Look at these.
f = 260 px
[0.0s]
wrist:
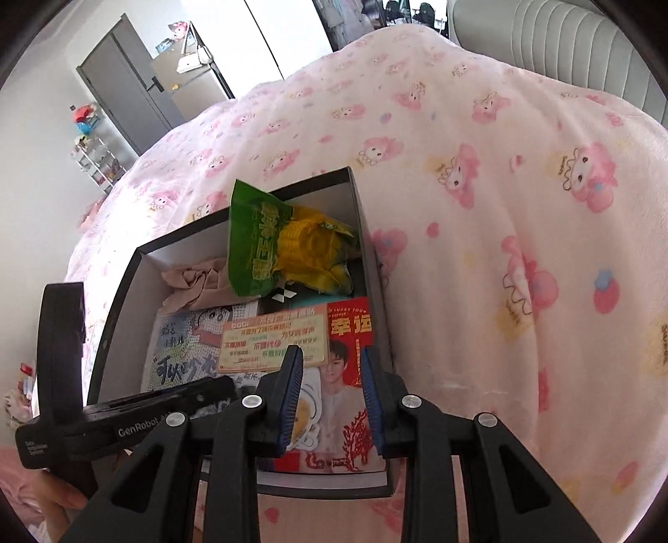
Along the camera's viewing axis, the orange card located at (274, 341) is 8.4 inches out.
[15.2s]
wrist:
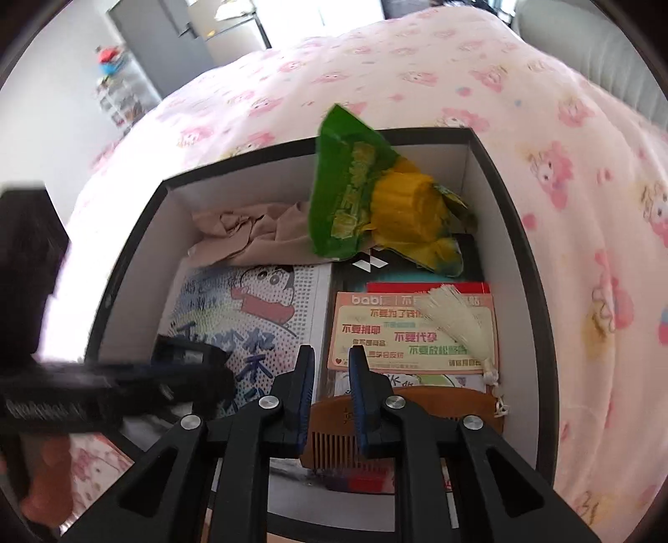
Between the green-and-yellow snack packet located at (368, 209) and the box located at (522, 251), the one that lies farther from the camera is the green-and-yellow snack packet.
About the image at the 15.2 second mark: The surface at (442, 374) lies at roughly 5.3 inches from the camera.
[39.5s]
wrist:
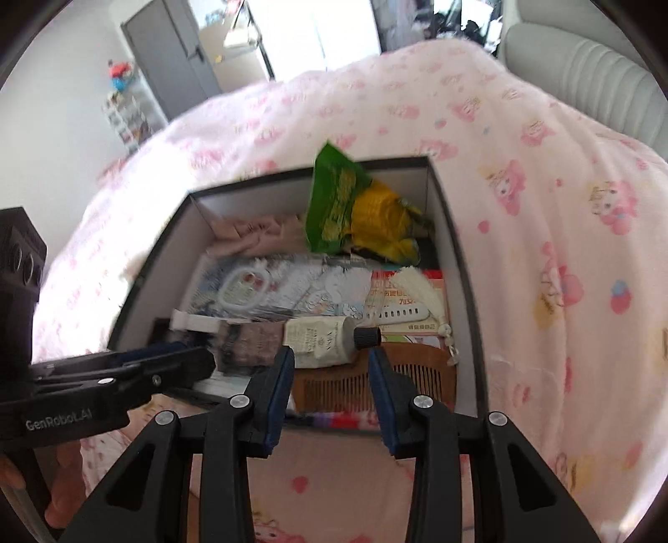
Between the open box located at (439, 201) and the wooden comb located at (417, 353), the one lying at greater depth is the open box.
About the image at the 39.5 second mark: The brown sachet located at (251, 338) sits 7.7 inches from the camera.
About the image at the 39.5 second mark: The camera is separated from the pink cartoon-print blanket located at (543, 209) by 8.6 inches.
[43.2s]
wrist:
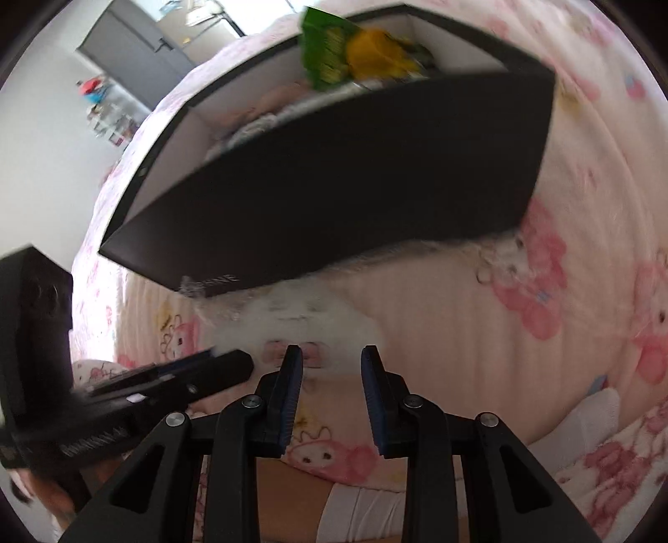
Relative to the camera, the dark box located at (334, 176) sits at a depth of 4.1 inches.
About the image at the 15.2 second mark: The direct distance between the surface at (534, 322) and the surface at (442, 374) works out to 2.5 inches.
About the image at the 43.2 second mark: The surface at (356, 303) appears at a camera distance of 6.7 inches.
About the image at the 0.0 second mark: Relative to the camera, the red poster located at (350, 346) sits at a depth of 7.5 inches.
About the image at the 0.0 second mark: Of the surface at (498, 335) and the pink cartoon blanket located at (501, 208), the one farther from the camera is the pink cartoon blanket located at (501, 208).
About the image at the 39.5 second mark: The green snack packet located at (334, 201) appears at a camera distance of 9.6 inches.
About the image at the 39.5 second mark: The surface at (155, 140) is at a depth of 33.8 inches.
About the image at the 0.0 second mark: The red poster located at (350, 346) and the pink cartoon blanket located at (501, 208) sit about 7.8 inches from each other.
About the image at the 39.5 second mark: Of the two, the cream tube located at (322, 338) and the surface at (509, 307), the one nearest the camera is the cream tube located at (322, 338).
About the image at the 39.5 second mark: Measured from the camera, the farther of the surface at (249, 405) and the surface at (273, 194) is the surface at (273, 194).
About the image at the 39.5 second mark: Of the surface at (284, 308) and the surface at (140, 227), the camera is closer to the surface at (284, 308).
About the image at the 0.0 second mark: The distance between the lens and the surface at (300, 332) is 8.3 inches.
